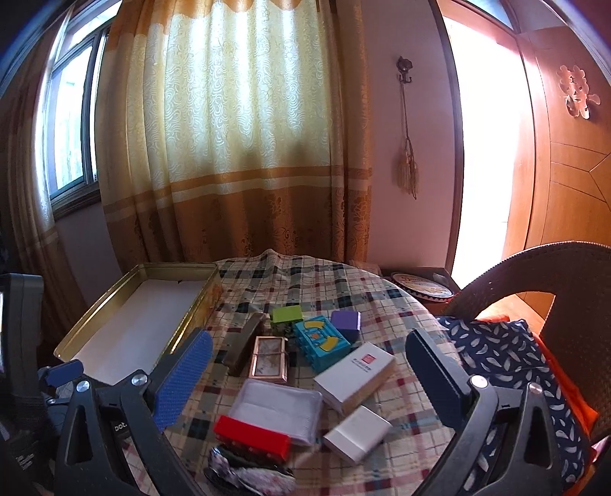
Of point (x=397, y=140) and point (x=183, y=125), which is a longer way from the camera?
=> point (x=397, y=140)
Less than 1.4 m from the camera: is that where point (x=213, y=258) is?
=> yes
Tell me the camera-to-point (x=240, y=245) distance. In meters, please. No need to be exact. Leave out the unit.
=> 0.74
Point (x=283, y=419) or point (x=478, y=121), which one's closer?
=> point (x=283, y=419)
